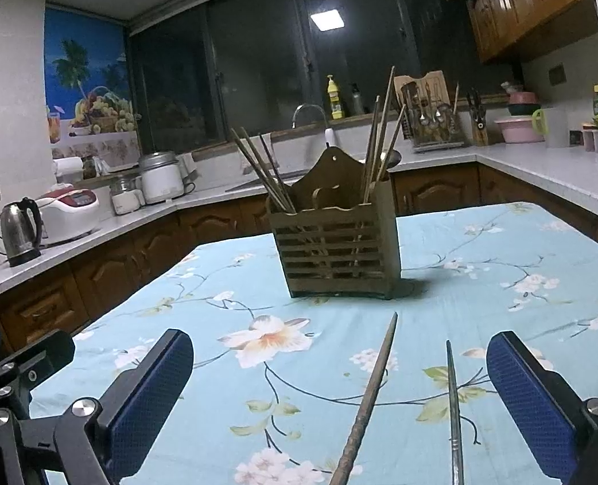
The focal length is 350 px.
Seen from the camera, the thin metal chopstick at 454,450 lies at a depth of 18 cm.
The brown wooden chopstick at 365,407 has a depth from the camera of 24 cm.
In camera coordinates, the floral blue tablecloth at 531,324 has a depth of 27 cm.
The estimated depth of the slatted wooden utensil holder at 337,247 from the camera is 42 cm.
